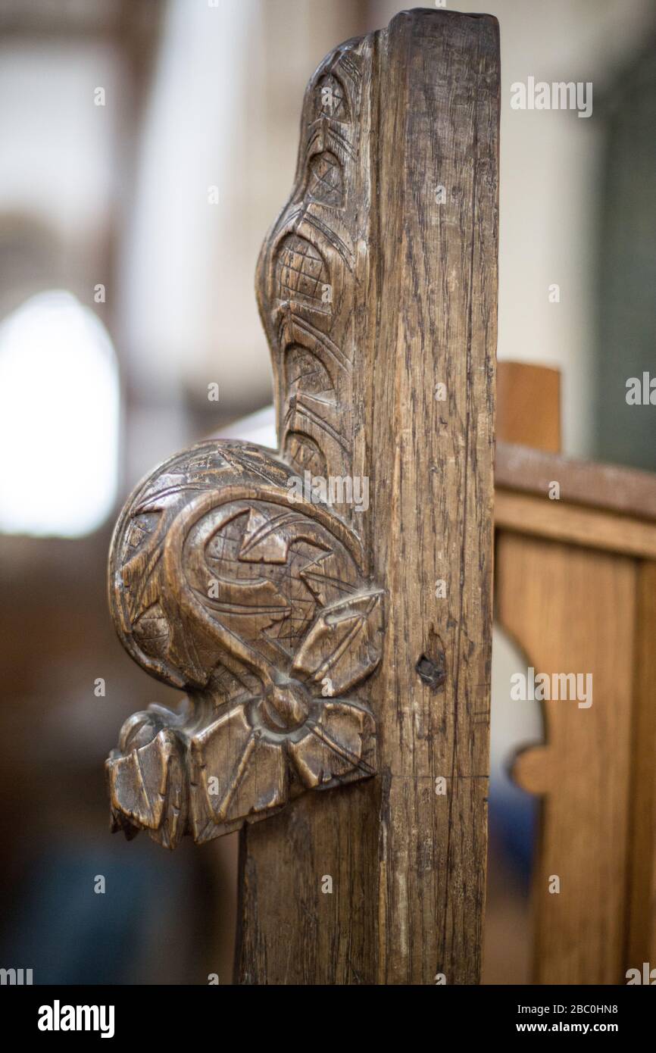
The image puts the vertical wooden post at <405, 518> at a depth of 69.4 centimeters.
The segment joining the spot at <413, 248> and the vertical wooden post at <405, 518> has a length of 13.3 centimeters.
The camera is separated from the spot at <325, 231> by 71.5 centimeters.
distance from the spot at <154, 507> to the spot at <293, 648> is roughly 9.8 centimeters
